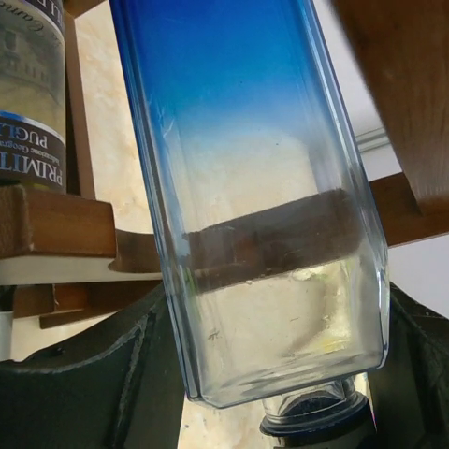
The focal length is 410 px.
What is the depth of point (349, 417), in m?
0.10
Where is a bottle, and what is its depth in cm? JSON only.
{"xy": [273, 248], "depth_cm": 9.9}
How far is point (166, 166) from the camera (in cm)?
10.0
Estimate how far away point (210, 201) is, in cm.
9.9
